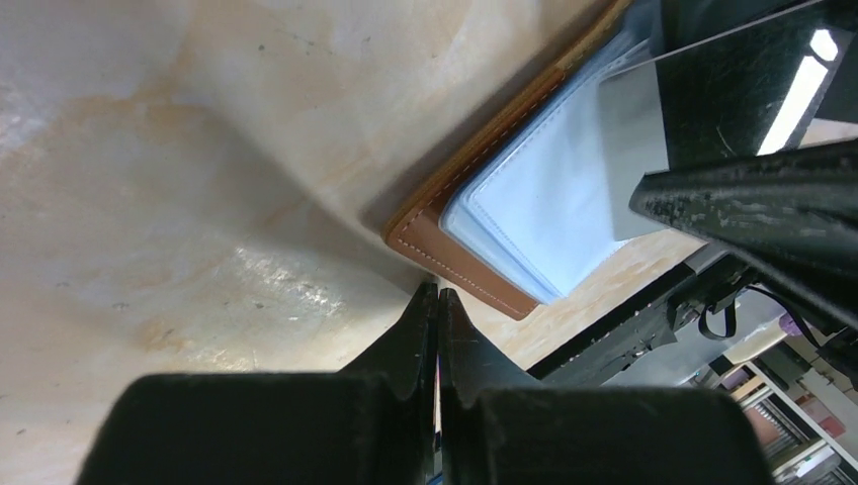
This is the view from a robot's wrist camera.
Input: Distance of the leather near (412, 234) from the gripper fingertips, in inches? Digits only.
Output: 1.4
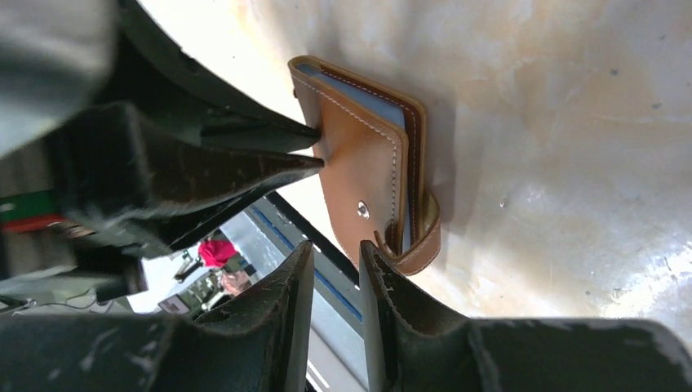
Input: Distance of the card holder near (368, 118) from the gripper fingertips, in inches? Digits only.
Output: 2.2
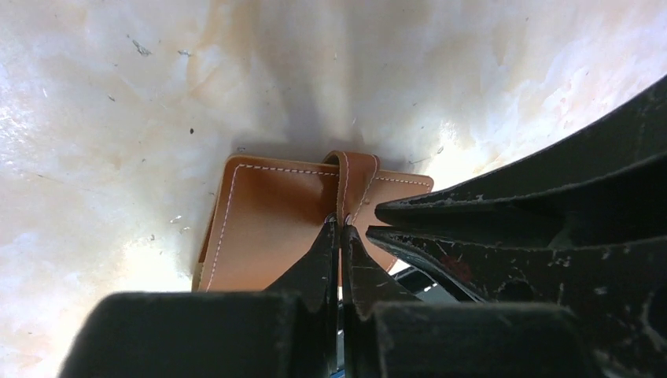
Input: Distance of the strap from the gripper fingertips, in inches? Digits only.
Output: 1.2
